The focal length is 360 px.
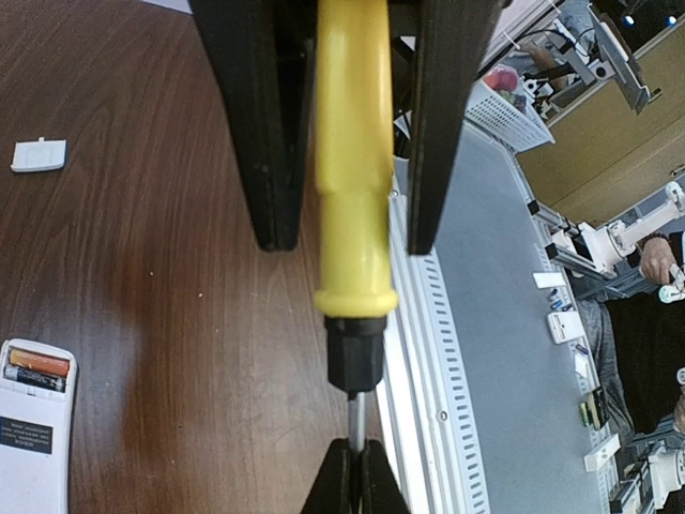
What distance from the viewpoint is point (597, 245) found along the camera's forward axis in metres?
0.83

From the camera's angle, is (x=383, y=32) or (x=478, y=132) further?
(x=478, y=132)

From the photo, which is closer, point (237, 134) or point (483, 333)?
point (237, 134)

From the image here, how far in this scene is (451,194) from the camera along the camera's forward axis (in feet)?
1.79

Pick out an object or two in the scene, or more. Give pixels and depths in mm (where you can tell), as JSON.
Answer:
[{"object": "orange-copper battery", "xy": [40, 362]}, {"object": "yellow-handled screwdriver", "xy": [353, 213], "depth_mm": 71}]

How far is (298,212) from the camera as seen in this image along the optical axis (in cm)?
8.5

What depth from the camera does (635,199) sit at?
2.10m

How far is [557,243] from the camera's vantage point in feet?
2.42

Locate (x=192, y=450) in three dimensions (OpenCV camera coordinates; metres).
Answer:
(-0.109, 0.124, 0.207)

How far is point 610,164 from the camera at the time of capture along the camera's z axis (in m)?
2.06

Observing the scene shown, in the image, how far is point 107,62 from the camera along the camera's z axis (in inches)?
11.62

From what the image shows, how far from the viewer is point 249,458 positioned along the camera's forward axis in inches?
8.91

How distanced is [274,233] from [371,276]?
22mm

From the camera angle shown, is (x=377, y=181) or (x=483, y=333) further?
(x=483, y=333)

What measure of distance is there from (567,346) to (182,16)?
837 millimetres

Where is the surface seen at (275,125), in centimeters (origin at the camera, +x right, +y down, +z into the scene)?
(-1.5, -2.8, 6.6)

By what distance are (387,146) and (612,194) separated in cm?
282.9

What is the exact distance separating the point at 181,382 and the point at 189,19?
1.607ft
